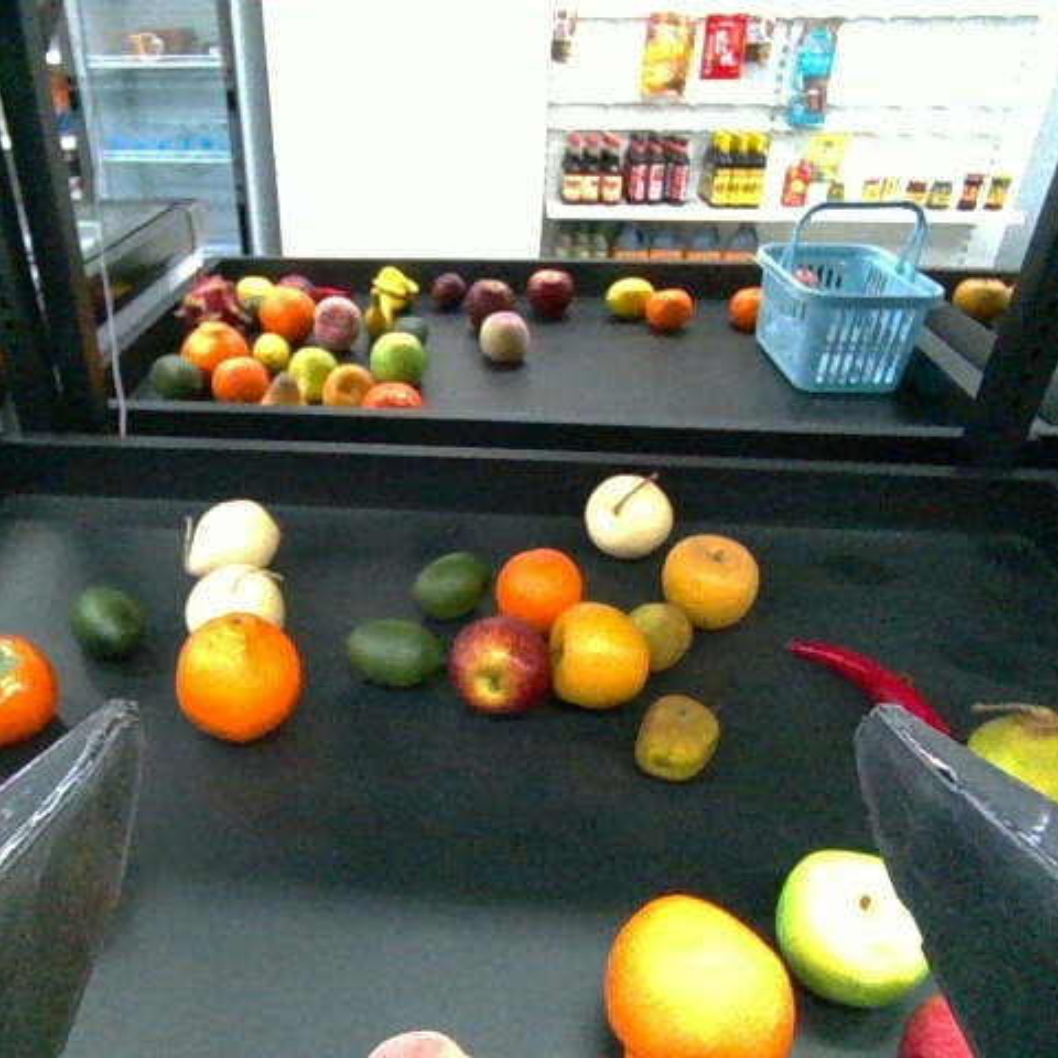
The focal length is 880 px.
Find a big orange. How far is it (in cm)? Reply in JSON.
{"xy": [600, 655], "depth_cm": 68.9}
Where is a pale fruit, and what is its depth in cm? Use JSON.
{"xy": [629, 516], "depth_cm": 88.6}
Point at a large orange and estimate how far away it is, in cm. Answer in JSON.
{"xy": [697, 986], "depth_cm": 43.6}
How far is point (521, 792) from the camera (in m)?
0.64
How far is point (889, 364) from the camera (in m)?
1.32
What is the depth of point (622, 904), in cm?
56.1
